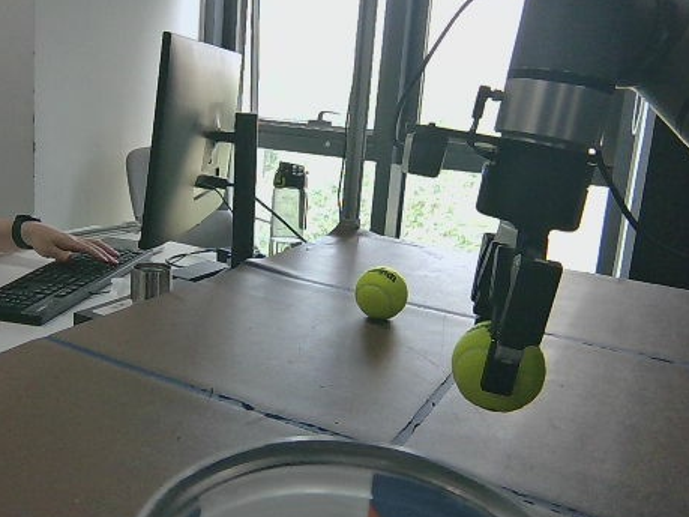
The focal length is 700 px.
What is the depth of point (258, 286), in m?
1.005
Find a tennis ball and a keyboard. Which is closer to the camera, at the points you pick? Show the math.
Tennis ball: pixel (380, 289), depth ~ 86.6 cm
Keyboard: pixel (56, 286), depth ~ 120.6 cm
Compare the depths: 86.6 < 120.6
Closer: tennis ball
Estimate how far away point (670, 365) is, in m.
0.799
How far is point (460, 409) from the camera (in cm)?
65.0
